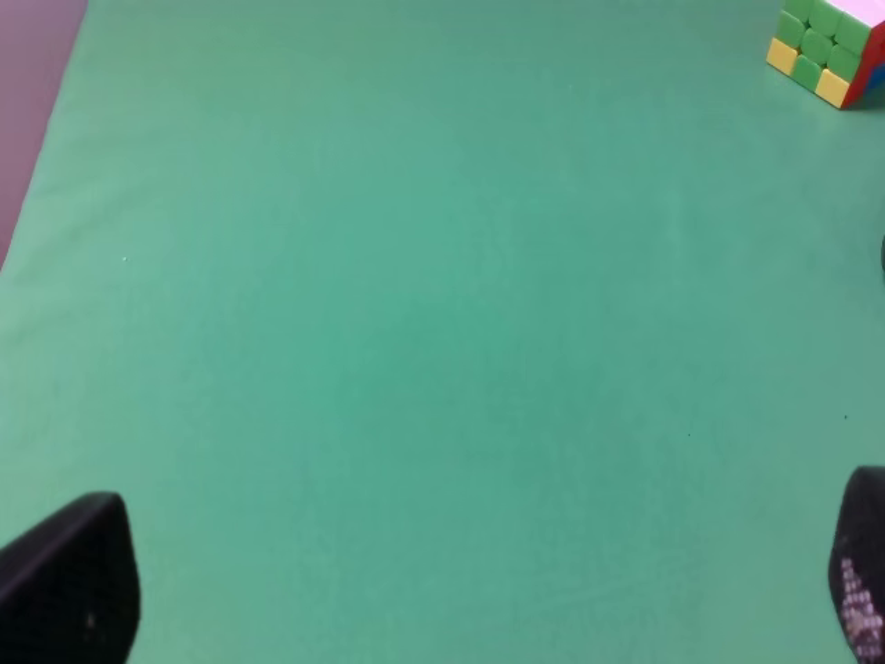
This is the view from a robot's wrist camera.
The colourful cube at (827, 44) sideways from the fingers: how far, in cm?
Something like 20.0 cm to the right.
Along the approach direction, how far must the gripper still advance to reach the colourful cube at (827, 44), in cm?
Around 37.4 cm to go.
